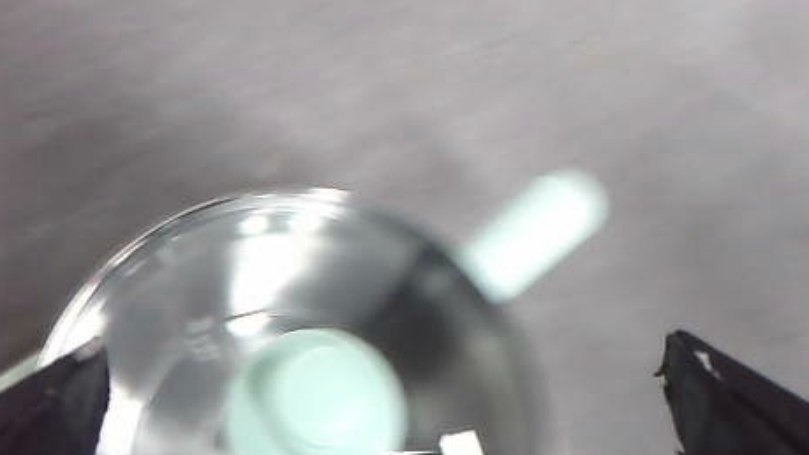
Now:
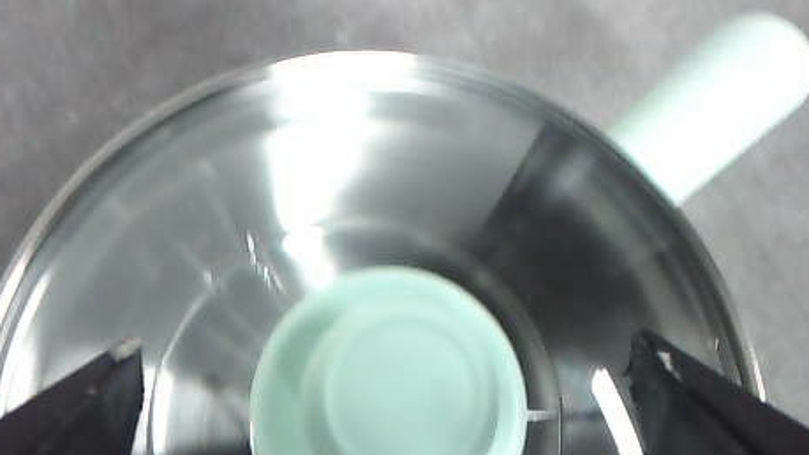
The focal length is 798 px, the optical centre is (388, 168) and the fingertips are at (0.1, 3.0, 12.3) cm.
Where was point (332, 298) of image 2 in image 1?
[279, 344]
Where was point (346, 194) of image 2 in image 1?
[283, 290]
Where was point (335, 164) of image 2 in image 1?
[277, 268]
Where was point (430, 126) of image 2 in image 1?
[342, 244]
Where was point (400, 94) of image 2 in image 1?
[324, 220]
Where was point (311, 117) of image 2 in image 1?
[262, 233]
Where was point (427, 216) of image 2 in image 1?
[336, 308]
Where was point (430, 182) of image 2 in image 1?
[340, 285]
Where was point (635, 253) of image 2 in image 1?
[474, 338]
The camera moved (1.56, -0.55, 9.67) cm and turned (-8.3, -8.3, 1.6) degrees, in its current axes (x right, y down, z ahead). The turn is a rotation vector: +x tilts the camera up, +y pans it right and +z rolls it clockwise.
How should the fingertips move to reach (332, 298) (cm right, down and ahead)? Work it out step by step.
Same point in image 1: (279, 344)
Lens distortion: small
With the camera's turn undone = (279, 344) rotated by (8.3, 8.3, -1.6) degrees = (400, 226)
Parallax in y = 226 - 298 = -72 px
Pixels from centre = 226 - 168 = 58 px
Depth = (focal length · move down - pixels from centre · move ahead) / parallax = (798 · (-0.55) - 58 · 9.67) / (-72) = (-438.9 - 560.86) / (-72) = -999.76 / (-72) = 13.9 cm
Right of the camera = (x - centre x) · depth / focal length = (332 - 388) · 13.9 / 798 = -1.0 cm
Down from the camera = (y - centre y) · depth / focal length = (298 - 168) · 13.9 / 798 = 2.3 cm
Offset = (right, down, depth) - fingertips = (-1.0, 2.3, 13.9) - (0.1, 3.0, 12.3) = (-1.1, -0.7, 1.6) cm
Would the fingertips close on that exact spot? no
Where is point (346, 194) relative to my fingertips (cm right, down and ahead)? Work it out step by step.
Same point in image 1: (283, 290)
Lens distortion: small
With the camera's turn undone = (283, 290) rotated by (8.3, 8.3, -1.6) degrees = (402, 174)
Parallax in x = 402 - 346 = 56 px
Pixels from centre = 402 - 388 = 14 px
Depth = (focal length · move right - pixels from centre · move ahead) / parallax = (798 · 1.56 - 14 · 9.67) / 56 = (1244.88 - 135.38) / 56 = 1109.5 / 56 = 19.8 cm
Right of the camera = (x - centre x) · depth / focal length = (346 - 388) · 19.8 / 798 = -1.0 cm
Down from the camera = (y - centre y) · depth / focal length = (194 - 168) · 19.8 / 798 = 0.6 cm
Offset = (right, down, depth) - fingertips = (-1.0, 0.6, 19.8) - (0.1, 3.0, 12.3) = (-1.1, -2.4, 7.5) cm
Would the fingertips close on that exact spot? no
